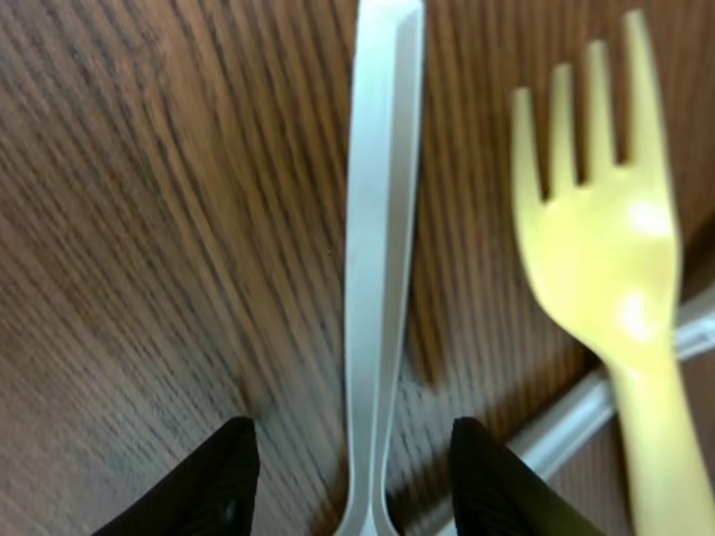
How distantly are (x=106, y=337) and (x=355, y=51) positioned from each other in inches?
2.55

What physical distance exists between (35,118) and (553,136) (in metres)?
0.076

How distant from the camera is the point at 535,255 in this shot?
78mm

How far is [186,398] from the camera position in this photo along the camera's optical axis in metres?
0.095

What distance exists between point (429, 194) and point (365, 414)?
0.161ft

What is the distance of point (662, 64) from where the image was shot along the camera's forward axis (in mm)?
75

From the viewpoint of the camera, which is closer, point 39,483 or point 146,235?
point 146,235

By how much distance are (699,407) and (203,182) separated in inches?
4.88

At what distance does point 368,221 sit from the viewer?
0.264ft

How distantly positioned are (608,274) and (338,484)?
0.076 m

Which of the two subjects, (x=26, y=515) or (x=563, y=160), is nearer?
(x=563, y=160)

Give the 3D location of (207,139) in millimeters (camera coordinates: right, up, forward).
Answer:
(-22, 19, 72)

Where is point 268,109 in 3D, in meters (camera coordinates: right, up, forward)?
(-0.013, 0.023, 0.071)

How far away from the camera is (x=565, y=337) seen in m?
0.100

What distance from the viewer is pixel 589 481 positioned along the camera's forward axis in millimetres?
125

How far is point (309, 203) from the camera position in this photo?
7.9 centimetres

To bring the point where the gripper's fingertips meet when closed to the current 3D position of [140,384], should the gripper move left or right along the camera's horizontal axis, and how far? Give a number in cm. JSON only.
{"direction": "left", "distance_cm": 4.1}

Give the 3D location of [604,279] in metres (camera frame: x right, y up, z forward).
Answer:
(0.040, -0.002, 0.079)

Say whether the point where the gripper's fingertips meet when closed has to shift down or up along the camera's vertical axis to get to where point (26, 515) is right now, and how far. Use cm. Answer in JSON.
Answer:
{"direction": "down", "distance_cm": 2.1}

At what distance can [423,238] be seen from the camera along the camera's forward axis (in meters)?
0.085

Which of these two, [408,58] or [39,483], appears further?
[39,483]

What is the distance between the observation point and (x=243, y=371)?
0.308 ft

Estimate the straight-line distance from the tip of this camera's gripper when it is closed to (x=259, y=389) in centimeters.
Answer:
2.1

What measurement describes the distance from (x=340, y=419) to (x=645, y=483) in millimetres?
70

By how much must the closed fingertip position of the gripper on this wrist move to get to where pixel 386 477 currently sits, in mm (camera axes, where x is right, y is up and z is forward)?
(8, -15, 19)
